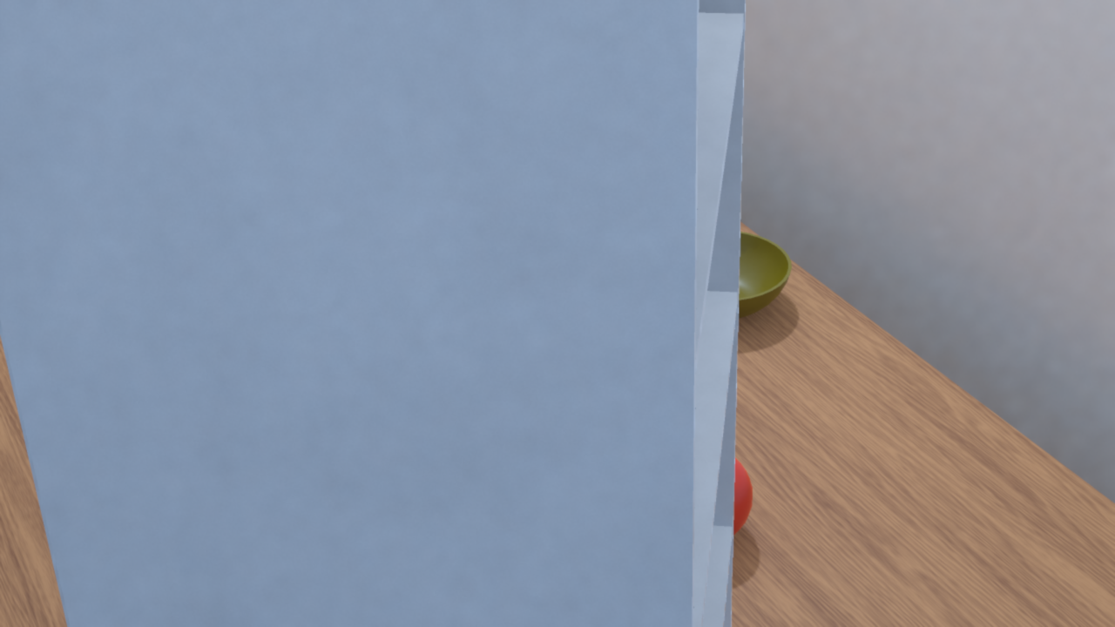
**Please tell me the depth of pixel (305, 112) as seen from the camera. (Unit: feet) A rough figure will do. Just the number.**
2

**is the camera less than 1.2 ft away from pixel (266, 104)**
no

**Give me the range from the camera to pixel (750, 241). (Unit: feet) A rough figure will do. Just the number.**
6

**For this image, determine the depth of pixel (739, 288). (Unit: feet) A rough figure will do. Just the number.**
6

